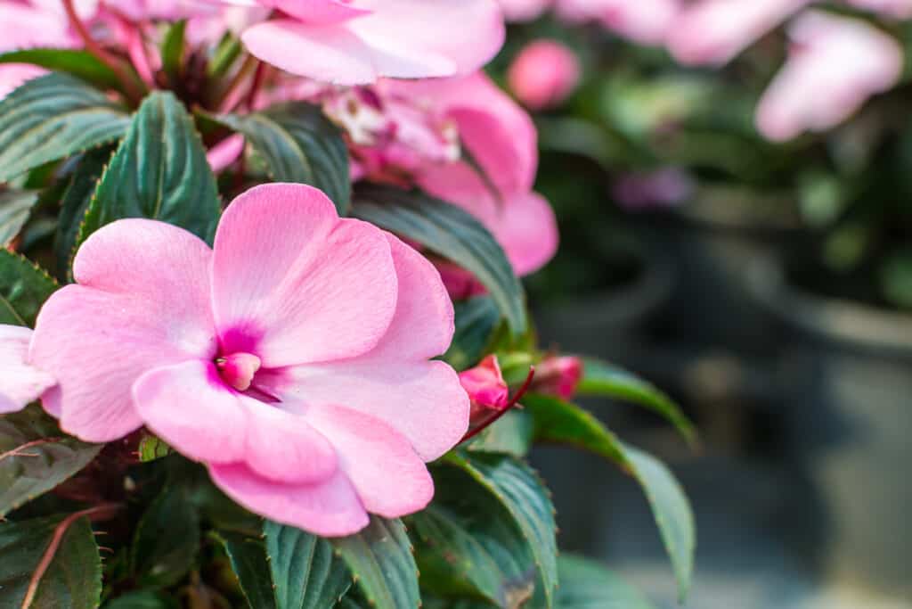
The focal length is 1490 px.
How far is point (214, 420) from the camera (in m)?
0.191
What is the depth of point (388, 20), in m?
0.236
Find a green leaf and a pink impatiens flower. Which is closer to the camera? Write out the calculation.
Green leaf: pixel (632, 462), depth ≈ 26.2 cm
Pink impatiens flower: pixel (263, 355), depth ≈ 20.9 cm
Compare the depths: 20.9 < 26.2
Answer: pink impatiens flower
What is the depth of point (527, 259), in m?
0.280
